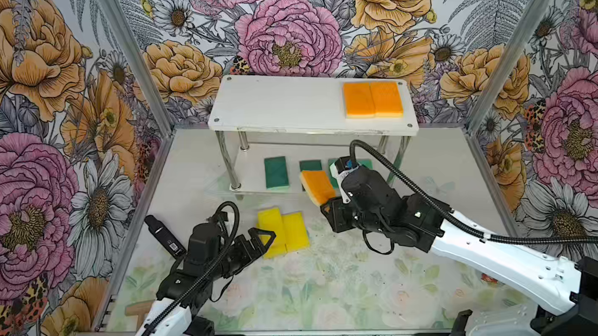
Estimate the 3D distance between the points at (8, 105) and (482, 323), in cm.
99.6
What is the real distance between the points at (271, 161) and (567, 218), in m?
0.823
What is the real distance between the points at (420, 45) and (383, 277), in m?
0.726
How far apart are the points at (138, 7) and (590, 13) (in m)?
1.188
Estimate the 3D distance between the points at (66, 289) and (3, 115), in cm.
41.8
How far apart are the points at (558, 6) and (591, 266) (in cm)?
76.7
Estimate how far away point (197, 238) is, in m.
0.623
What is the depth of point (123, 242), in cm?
98.3
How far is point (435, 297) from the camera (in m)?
0.839
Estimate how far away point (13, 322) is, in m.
0.615
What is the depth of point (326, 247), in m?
0.926
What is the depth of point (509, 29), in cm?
99.6
